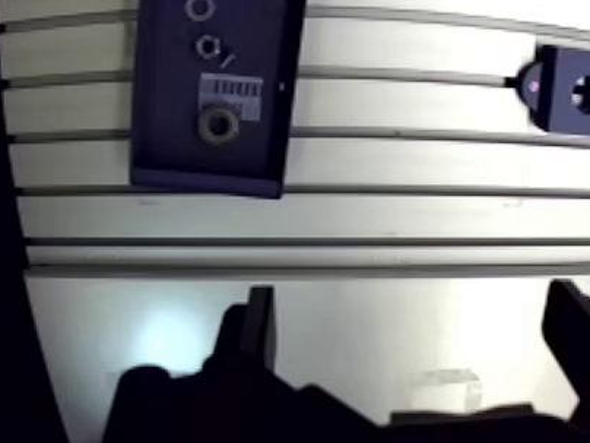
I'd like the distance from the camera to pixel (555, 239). 50.6 cm
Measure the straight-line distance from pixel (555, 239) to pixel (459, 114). 16.5 cm
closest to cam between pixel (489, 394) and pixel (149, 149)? Pixel (149, 149)
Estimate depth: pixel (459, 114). 45.6 cm
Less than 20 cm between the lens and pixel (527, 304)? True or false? False
